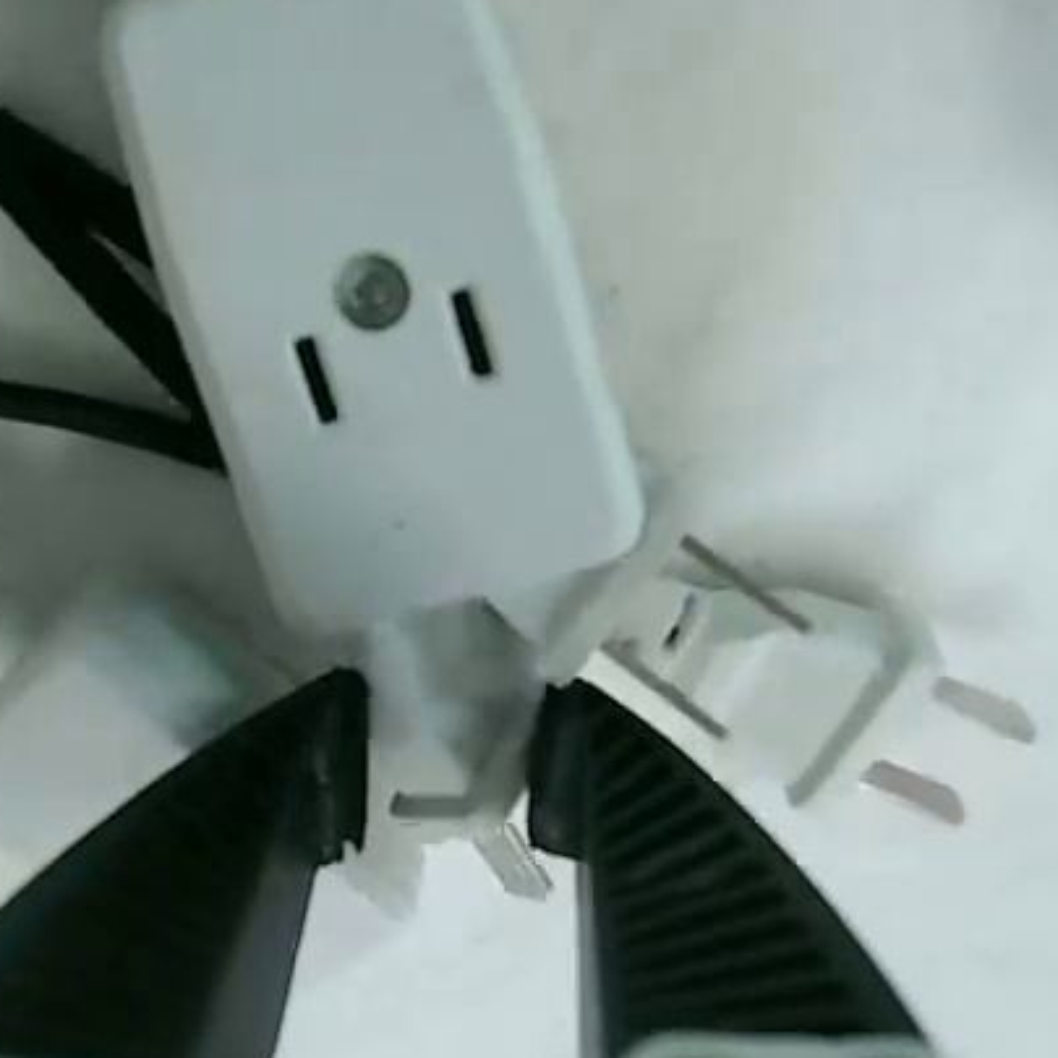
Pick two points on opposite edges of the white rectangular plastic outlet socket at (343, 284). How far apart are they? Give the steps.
True size ≈ 3.0 cm
Endpoints: (182, 332), (562, 220)
Size in pixels = √((562 − 182)² + (332 − 220)²) = 396 px
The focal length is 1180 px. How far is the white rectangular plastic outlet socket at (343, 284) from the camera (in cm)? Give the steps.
Depth = focal length × true size ÷ size in pixels = 1180 × 3.0 ÷ 396 = 8.9 cm
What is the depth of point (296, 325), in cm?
9.0
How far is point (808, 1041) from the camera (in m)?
0.080
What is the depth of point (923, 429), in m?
0.117
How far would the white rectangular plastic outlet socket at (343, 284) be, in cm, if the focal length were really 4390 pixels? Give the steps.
Depth = focal length × true size ÷ size in pixels = 4390 × 3.0 ÷ 396 = 33.3 cm
